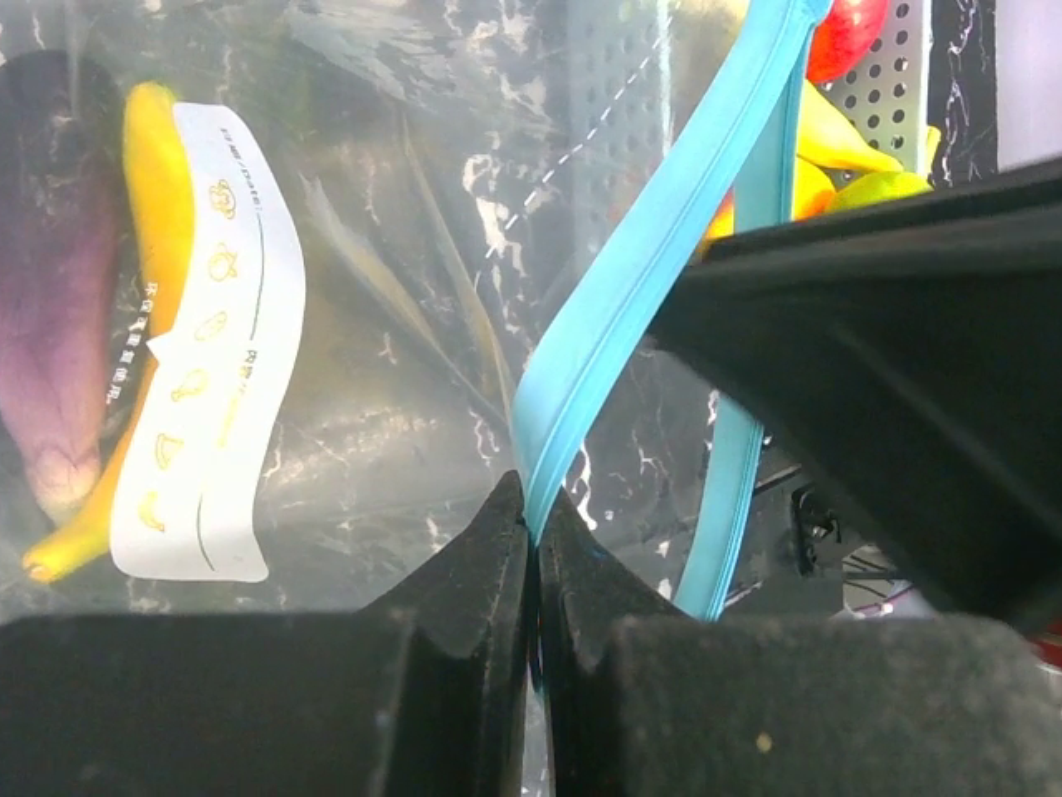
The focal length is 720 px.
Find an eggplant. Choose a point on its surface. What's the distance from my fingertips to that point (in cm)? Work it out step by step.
Where the fingertips would meet: at (531, 491), depth ≈ 14.9 cm
Eggplant: at (45, 125), depth ≈ 25.9 cm
Forward = object depth − fingertip depth = 25.9 − 14.9 = 11.0 cm
Right of the fingertips ≈ -18.0 cm
Down from the fingertips ≈ -12.0 cm
Distance = √(forward² + right² + down²) = √(11.0² + (-18.0)² + (-12.0)²) = 24.3 cm
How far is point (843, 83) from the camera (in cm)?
45.0
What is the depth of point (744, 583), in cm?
50.5
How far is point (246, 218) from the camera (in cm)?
29.9
